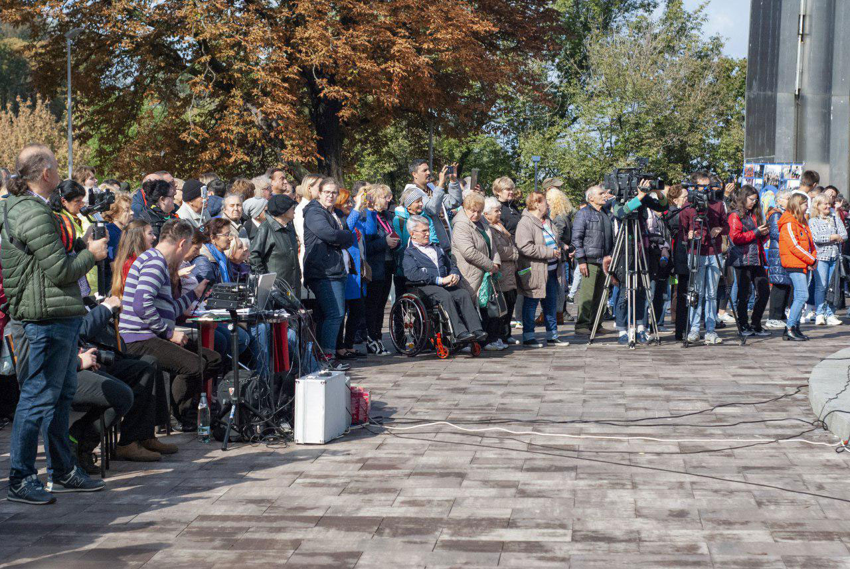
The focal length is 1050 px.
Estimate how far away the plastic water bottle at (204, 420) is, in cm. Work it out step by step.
Endpoints: (204, 392), (204, 442)
Actual size: about 36.6 cm
Size in the image = 442 - 392 = 50 px
Depth = focal length * actual size / size in the image = 1050 * 36.6 / 50 = 768.6 cm
